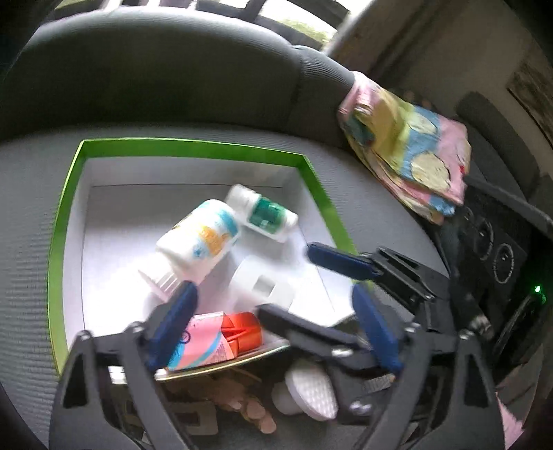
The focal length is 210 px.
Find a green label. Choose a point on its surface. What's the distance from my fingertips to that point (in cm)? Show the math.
Where the fingertips would meet: at (276, 281), depth: about 13.1 cm
Green label: at (268, 216), depth: about 23.0 cm
Ahead = object depth - fingertip depth = 23.0 - 13.1 = 9.9 cm
Right of the fingertips: about -1.0 cm
Down from the fingertips: about -4.5 cm
Distance = sqrt(ahead^2 + right^2 + down^2) = sqrt(9.9^2 + (-1.0)^2 + (-4.5)^2) = 10.9 cm
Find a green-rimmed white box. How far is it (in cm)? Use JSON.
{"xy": [125, 191], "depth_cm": 19.6}
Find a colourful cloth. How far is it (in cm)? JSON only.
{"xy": [415, 150], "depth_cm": 59.4}
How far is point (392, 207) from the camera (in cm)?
52.4
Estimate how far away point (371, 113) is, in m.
0.457
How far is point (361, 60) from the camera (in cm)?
77.2
